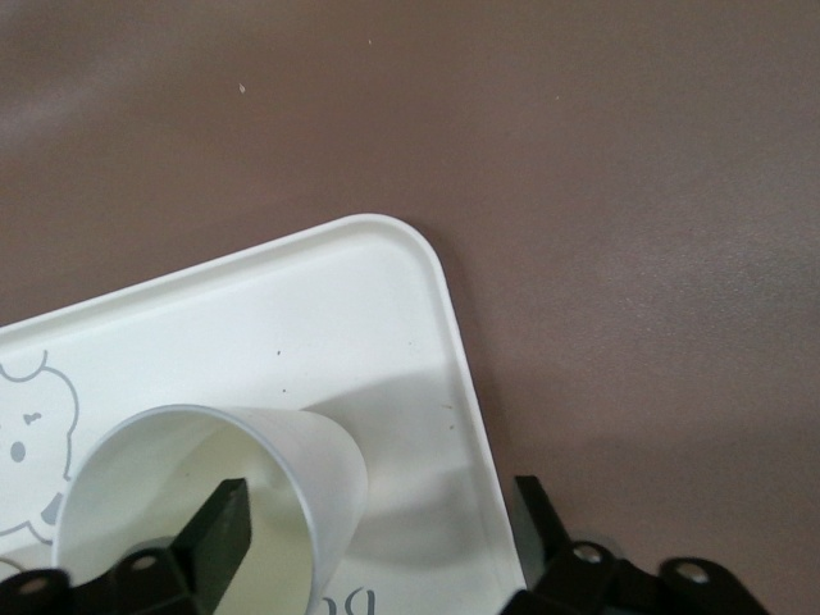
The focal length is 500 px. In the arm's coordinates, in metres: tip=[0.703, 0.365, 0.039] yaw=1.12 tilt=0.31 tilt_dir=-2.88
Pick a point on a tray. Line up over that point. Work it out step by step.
Tray: at (328, 319)
Going straight down, the gripper lands at: (406, 466)
Gap right in the picture ≈ -0.033 m
Gap up in the picture ≈ 0.061 m
Picture right, in the arm's axes = (cos(yaw), sin(yaw)) = (cos(1.12), sin(1.12)) = (0.436, 0.900)
Picture up, in the arm's axes = (-sin(yaw), cos(yaw)) = (-0.900, 0.436)
Move = gap right · picture right + gap up · picture up = -0.033 · (0.436, 0.900) + 0.061 · (-0.900, 0.436) = (-0.069, -0.003) m
New position = tip + move = (0.703, 0.365) + (-0.069, -0.003) = (0.634, 0.362) m
Length of the move = √((-0.069)² + (-0.003)²) = 0.069 m
Lined up to begin with (within 0.02 m)? 0.069 ≥ 0.02, so no
